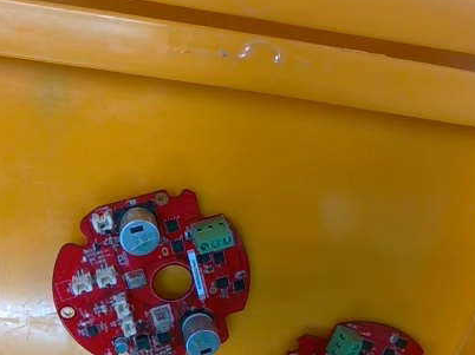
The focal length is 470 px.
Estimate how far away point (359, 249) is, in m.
0.226
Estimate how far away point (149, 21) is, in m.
0.121
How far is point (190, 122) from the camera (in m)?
0.196
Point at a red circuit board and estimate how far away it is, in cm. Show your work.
Position in the image: (223, 282)
Endpoints: (54, 303), (246, 257)
Apparent size = √((246 − 54)² + (303 − 257)²) = 197 px
Real size ≈ 9.1 cm
Depth = focal length × real size ÷ apparent size = 470 × 9.1 ÷ 197 = 21.7 cm
